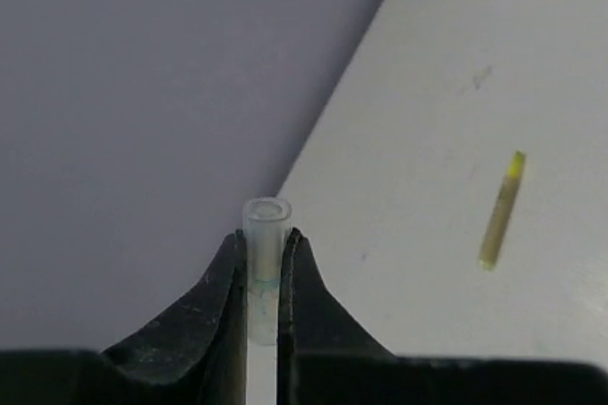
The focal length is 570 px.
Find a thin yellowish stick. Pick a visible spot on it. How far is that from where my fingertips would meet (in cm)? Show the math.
Where the fingertips would meet: pixel (268, 248), depth ≈ 14.9 cm
Thin yellowish stick: pixel (499, 220), depth ≈ 48.4 cm
Forward = object depth − fingertip depth = 48.4 − 14.9 = 33.5 cm
Right of the fingertips ≈ 18.4 cm
Down from the fingertips ≈ 1.8 cm
Distance = √(forward² + right² + down²) = √(33.5² + 18.4² + 1.8²) = 38.3 cm
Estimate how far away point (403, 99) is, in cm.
66.2
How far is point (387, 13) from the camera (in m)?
0.770
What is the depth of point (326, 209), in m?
0.691
